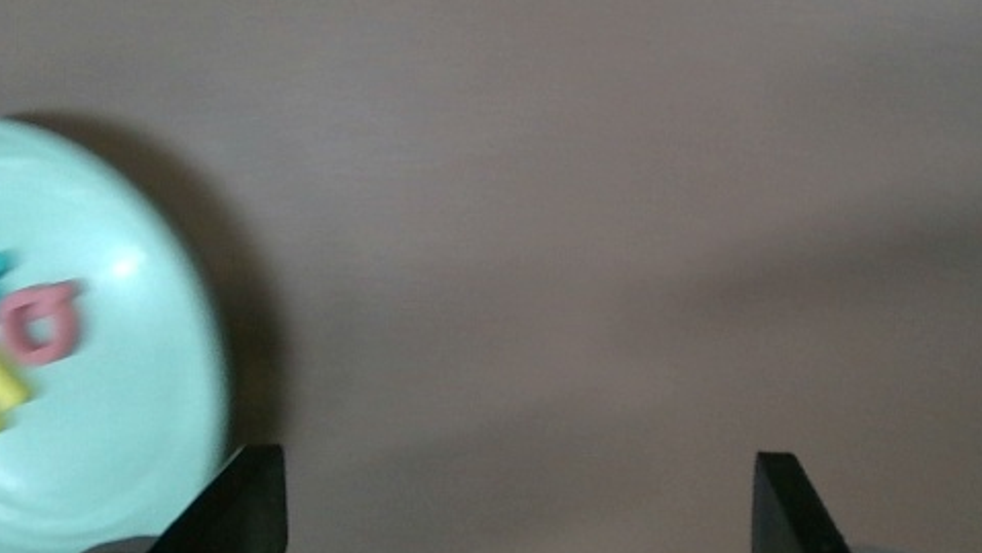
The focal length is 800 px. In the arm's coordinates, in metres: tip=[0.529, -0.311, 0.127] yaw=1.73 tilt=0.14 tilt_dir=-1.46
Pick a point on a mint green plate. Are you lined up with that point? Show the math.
Mint green plate: pixel (93, 463)
Spot straight below the gripper: (592, 328)
Gap right in the image: about -0.206 m
Gap up in the image: about -0.058 m
Image right, in the arm's axes = (cos(yaw), sin(yaw)) = (cos(1.73), sin(1.73)) = (-0.159, 0.987)
Image up, in the arm's axes = (-sin(yaw), cos(yaw)) = (-0.987, -0.159)
Move = gap right * image right + gap up * image up = -0.206 * (-0.159, 0.987) + (-0.058) * (-0.987, -0.159) = (0.090, -0.194) m
Target = tip + move = (0.529, -0.311) + (0.090, -0.194) = (0.619, -0.505) m
Length of the move = sqrt(0.090^2 + (-0.194)^2) = 0.214 m
Lined up (within 0.02 m)? 0.214 >= 0.02, so no
